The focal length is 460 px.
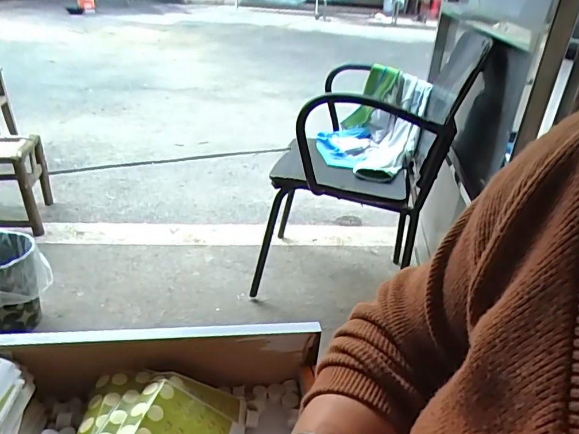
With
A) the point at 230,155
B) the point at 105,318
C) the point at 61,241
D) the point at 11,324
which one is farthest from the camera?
the point at 230,155

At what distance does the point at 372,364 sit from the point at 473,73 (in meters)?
0.97

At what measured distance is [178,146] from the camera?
2584mm

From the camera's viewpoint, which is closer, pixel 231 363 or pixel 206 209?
pixel 231 363

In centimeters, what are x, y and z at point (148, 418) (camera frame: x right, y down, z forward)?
(-11.9, 17.0, 38.7)

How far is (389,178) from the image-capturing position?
1366 millimetres

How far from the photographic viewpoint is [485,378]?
0.700 feet

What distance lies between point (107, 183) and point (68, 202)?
0.650 ft

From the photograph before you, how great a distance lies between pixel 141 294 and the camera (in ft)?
4.82

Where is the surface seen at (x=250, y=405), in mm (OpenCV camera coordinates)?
(-38, 185, 451)

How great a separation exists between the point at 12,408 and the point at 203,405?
0.15 meters

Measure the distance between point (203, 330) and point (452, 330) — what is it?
0.24 metres

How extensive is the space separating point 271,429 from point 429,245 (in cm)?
127.8

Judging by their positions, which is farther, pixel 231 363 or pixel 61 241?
pixel 61 241

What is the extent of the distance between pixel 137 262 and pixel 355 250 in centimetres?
81.5

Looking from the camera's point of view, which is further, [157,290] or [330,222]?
[330,222]

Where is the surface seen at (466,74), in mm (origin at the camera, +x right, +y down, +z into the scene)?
(433, -350, 1125)

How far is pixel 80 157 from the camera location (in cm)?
233.7

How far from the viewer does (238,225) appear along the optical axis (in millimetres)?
1893

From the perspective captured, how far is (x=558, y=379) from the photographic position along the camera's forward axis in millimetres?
192

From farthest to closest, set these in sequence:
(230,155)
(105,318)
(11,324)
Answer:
(230,155)
(105,318)
(11,324)

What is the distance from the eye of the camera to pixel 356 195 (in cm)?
124.3

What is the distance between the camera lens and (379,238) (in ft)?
6.10
